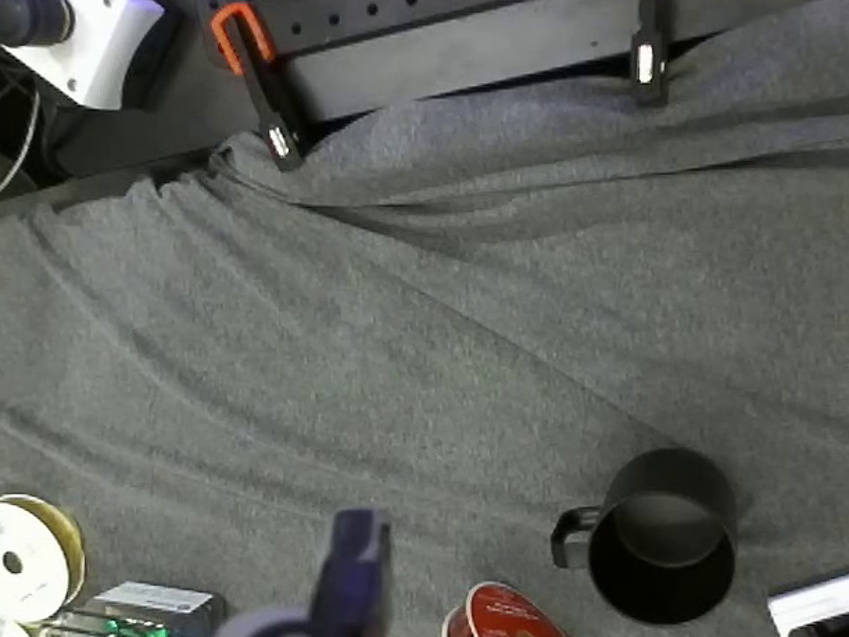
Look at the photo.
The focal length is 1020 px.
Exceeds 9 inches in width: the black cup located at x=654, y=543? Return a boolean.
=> false
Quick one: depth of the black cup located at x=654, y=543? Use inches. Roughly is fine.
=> 25 inches
